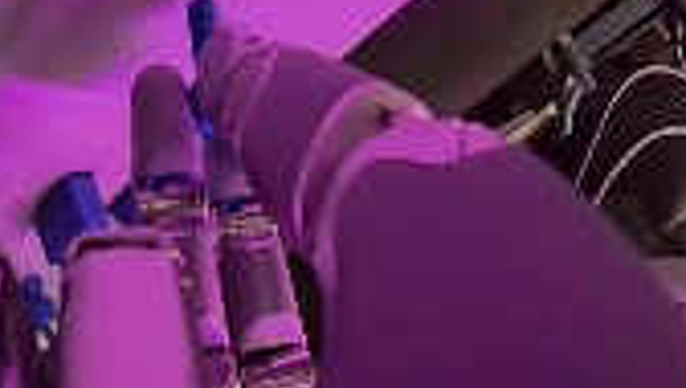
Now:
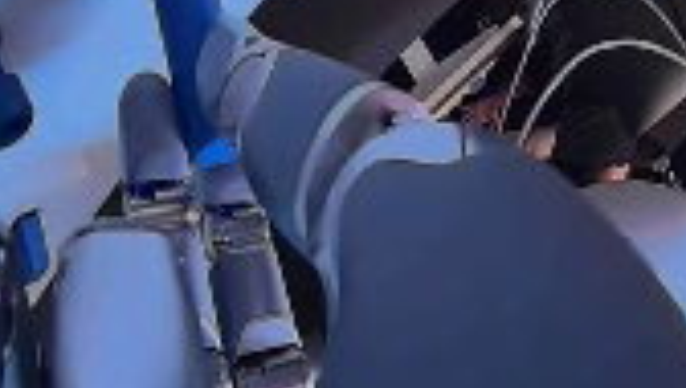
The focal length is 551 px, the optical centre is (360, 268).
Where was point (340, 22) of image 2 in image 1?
[426, 68]
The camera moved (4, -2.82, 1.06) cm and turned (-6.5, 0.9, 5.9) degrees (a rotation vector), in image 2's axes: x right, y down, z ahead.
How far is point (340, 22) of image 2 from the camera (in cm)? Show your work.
Match in image 1: (426, 68)
Lens distortion: too large to triangulate
Depth: about 35.5 cm
